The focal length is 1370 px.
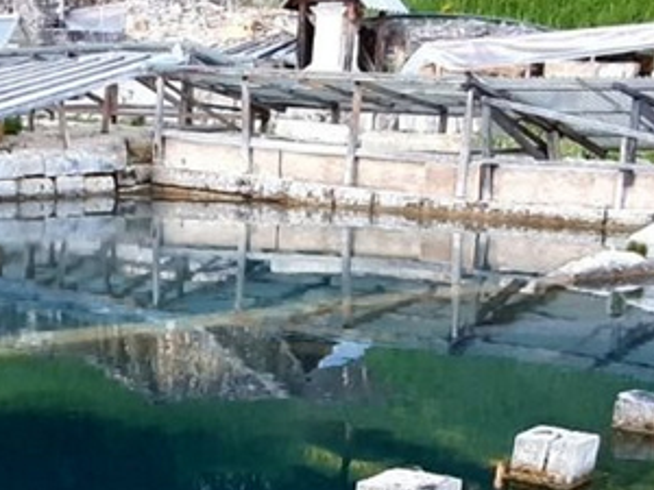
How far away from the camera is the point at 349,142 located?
19.0m

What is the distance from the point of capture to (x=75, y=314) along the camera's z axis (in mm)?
12044

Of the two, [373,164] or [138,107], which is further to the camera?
[138,107]

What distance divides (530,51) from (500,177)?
2015 millimetres

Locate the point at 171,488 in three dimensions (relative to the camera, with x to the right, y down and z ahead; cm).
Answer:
(-84, 132, 735)

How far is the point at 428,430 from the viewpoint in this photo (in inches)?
344

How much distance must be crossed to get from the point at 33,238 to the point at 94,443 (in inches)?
333

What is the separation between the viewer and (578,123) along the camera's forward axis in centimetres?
1731

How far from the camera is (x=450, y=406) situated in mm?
9359

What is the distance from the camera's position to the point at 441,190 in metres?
18.6

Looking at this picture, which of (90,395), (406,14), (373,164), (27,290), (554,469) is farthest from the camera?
(406,14)

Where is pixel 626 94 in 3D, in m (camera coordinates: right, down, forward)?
(3.57, -1.81, 17.07)

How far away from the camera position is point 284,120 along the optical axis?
22.5 meters

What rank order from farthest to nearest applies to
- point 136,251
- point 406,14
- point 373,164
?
point 406,14
point 373,164
point 136,251

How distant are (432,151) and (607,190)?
9.48 feet

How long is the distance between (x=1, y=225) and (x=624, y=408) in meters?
10.4

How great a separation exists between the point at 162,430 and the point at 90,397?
975 mm

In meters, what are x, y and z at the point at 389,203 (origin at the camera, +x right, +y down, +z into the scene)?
(0.82, -0.56, 18.70)

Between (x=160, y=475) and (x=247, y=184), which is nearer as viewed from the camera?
(x=160, y=475)

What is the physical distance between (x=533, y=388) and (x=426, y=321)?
2294 mm

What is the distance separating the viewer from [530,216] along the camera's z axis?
17812 millimetres

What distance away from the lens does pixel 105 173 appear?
2011 cm

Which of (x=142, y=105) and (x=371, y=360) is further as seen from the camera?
(x=142, y=105)
